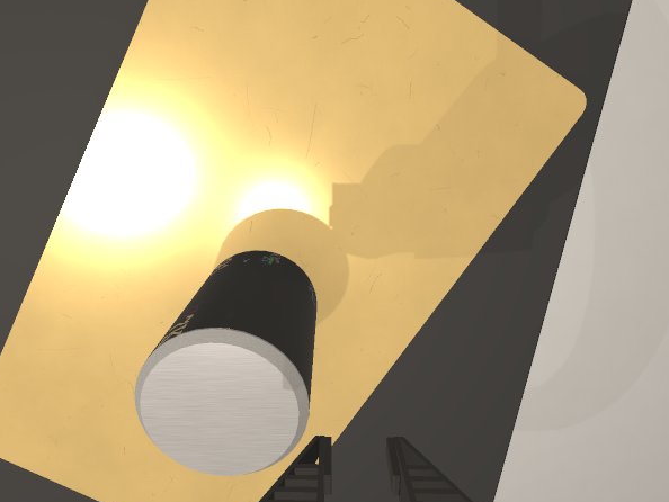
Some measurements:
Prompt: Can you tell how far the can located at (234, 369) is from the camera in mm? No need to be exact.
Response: 169mm

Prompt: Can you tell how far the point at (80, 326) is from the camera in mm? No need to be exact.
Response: 285mm

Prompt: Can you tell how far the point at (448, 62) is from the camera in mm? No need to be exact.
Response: 236mm

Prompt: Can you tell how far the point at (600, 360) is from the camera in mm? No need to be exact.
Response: 1067mm

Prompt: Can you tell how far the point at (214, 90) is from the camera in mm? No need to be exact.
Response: 240mm

